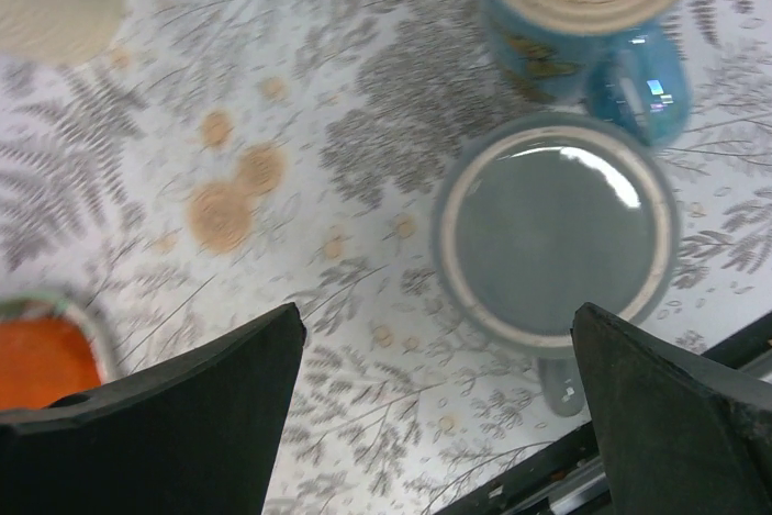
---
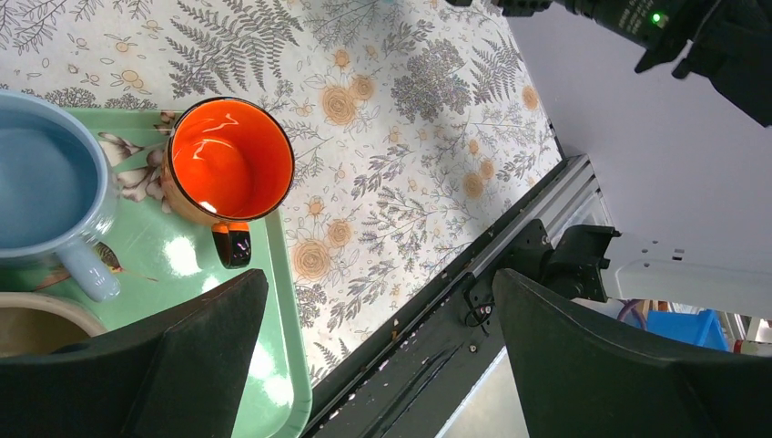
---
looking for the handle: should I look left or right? left
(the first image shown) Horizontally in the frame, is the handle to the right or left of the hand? right
